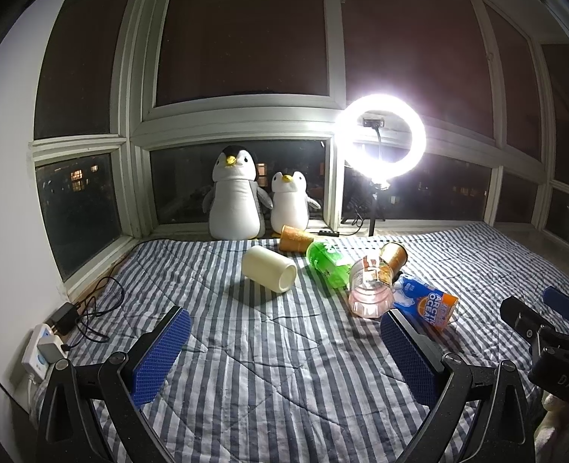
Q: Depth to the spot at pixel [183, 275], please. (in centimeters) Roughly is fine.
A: 52 centimeters
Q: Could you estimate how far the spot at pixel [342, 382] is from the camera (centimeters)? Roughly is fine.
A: 26 centimeters
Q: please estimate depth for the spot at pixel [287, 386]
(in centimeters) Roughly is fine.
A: 26 centimeters
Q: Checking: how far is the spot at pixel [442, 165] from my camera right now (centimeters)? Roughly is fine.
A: 81 centimeters
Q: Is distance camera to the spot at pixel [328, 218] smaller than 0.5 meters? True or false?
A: false
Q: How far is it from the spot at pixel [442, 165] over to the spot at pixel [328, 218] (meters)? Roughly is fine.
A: 0.58 meters
